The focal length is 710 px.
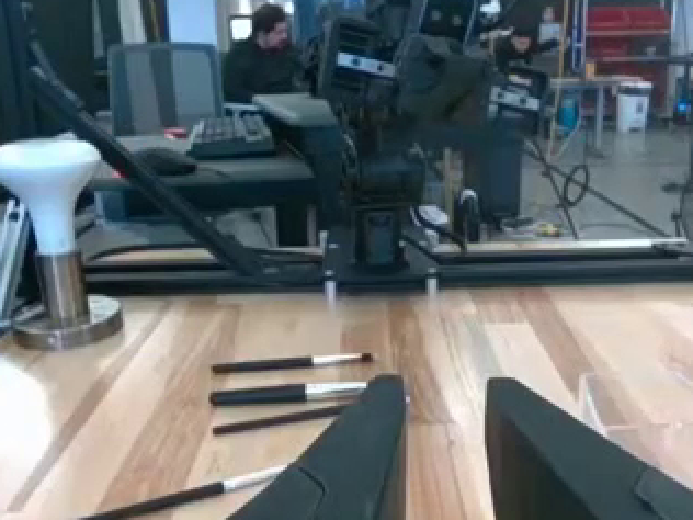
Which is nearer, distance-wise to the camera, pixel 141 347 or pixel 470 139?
pixel 470 139

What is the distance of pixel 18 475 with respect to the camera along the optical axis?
1.457 feet

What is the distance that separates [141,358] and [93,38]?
3.46m

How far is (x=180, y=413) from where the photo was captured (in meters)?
0.51

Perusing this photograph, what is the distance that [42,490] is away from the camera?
427 mm

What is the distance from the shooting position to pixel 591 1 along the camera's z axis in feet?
14.20

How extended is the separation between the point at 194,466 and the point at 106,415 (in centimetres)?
10.4

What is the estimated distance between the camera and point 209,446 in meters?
0.47

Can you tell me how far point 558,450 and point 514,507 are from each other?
0.046ft

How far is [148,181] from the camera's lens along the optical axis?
73.2cm

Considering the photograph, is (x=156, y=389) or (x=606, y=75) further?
(x=606, y=75)

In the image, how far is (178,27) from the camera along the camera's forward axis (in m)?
4.65

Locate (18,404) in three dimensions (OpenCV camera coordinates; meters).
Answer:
(-0.242, 0.107, 0.535)

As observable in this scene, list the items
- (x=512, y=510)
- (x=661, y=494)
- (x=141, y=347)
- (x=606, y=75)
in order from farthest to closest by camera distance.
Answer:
(x=606, y=75)
(x=141, y=347)
(x=512, y=510)
(x=661, y=494)

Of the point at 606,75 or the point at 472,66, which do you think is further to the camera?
the point at 606,75

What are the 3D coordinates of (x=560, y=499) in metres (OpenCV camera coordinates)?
(0.022, 0.025, 0.072)

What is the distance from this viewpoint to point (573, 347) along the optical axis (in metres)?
0.60

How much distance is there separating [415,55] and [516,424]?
1.544 feet

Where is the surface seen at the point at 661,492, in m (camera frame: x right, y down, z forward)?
(0.030, 0.022, 0.067)

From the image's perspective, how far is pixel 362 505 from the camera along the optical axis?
2.62 inches

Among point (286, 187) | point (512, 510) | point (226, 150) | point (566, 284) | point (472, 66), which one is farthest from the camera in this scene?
point (226, 150)

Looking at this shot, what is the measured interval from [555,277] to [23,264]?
54.0 cm

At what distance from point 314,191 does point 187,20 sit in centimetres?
387.8
